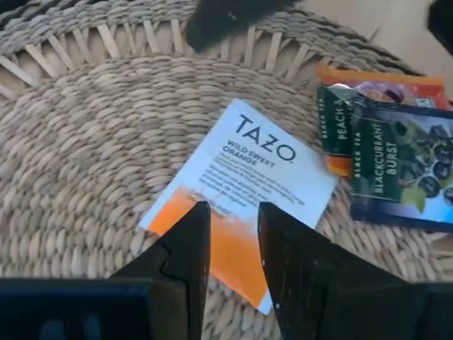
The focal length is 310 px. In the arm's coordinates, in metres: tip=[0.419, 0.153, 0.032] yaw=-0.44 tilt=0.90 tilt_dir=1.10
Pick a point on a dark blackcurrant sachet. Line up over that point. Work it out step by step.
Dark blackcurrant sachet: at (421, 163)
Going straight down, the gripper lands at: (222, 246)
Error right in the image ≈ 0.099 m
Error up in the image ≈ 0.040 m
Image right, in the arm's axes = (cos(yaw), sin(yaw)) = (cos(-0.44), sin(-0.44)) = (0.905, -0.426)
Image up, in the arm's axes = (-sin(yaw), cos(yaw)) = (0.426, 0.905)
Move = error right × image right + error up × image up = 0.099 × (0.905, -0.426) + 0.040 × (0.426, 0.905) = (0.107, -0.006) m
New position = tip + move = (0.419, 0.153) + (0.107, -0.006) = (0.526, 0.147) m
Distance to move = √(0.107² + (-0.006)²) = 0.107 m
Lined up to begin with (within 0.02 m)? 0.107 ≥ 0.02, so no
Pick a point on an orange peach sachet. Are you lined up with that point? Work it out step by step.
Orange peach sachet: at (337, 124)
Going straight down, the gripper lands at: (222, 246)
Error right in the image ≈ 0.062 m
Error up in the image ≈ 0.062 m
Image right, in the arm's axes = (cos(yaw), sin(yaw)) = (cos(-0.44), sin(-0.44)) = (0.905, -0.426)
Image up, in the arm's axes = (-sin(yaw), cos(yaw)) = (0.426, 0.905)
Move = error right × image right + error up × image up = 0.062 × (0.905, -0.426) + 0.062 × (0.426, 0.905) = (0.083, 0.030) m
New position = tip + move = (0.419, 0.153) + (0.083, 0.030) = (0.502, 0.183) m
Distance to move = √(0.083² + 0.030²) = 0.088 m
Lined up (within 0.02 m)? 0.088 ≥ 0.02, so no
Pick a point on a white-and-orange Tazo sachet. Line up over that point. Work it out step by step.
White-and-orange Tazo sachet: at (244, 191)
Going straight down, the gripper lands at: (222, 246)
Error right in the image ≈ 0.011 m
Error up in the image ≈ 0.025 m
Image right, in the arm's axes = (cos(yaw), sin(yaw)) = (cos(-0.44), sin(-0.44)) = (0.905, -0.426)
Image up, in the arm's axes = (-sin(yaw), cos(yaw)) = (0.426, 0.905)
Move = error right × image right + error up × image up = 0.011 × (0.905, -0.426) + 0.025 × (0.426, 0.905) = (0.021, 0.018) m
New position = tip + move = (0.419, 0.153) + (0.021, 0.018) = (0.440, 0.171) m
Distance to move = √(0.021² + 0.018²) = 0.028 m
Lined up to begin with (within 0.02 m)? 0.028 ≥ 0.02, so no
